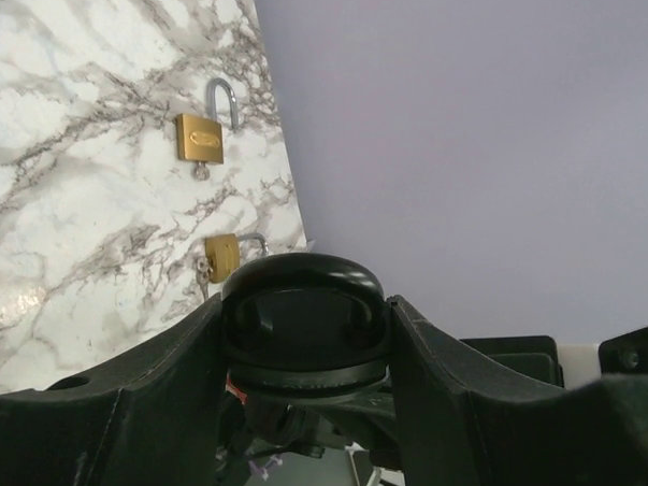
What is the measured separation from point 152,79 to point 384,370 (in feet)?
1.399

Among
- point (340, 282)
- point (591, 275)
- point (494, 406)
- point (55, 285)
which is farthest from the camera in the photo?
point (591, 275)

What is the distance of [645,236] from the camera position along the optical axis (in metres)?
0.565

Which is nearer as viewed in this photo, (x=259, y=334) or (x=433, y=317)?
(x=259, y=334)

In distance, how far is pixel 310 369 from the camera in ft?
0.440

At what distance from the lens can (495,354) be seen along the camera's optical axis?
0.212 meters

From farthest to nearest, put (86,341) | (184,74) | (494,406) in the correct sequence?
(184,74), (86,341), (494,406)

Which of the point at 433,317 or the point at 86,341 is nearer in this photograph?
the point at 86,341

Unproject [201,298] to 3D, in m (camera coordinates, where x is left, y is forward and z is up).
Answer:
(0.147, 0.507, -0.067)

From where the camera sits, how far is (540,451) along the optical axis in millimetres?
45

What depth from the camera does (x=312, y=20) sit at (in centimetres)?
64.2

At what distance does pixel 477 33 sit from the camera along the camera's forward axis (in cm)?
55.9

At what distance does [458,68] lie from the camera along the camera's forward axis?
58.4 centimetres

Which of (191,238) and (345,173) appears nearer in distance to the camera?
(191,238)

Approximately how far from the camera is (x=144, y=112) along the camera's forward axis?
43.6 centimetres

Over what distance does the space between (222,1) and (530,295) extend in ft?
2.039

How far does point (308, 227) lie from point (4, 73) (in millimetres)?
524

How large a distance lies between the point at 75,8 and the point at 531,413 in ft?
1.527

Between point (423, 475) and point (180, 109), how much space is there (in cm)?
47.9

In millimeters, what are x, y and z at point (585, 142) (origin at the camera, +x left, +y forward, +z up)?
(-348, 553, 134)

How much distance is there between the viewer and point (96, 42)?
38.9 centimetres

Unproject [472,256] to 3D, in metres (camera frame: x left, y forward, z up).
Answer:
(-0.241, 0.681, -0.022)

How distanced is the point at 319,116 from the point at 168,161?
308 mm
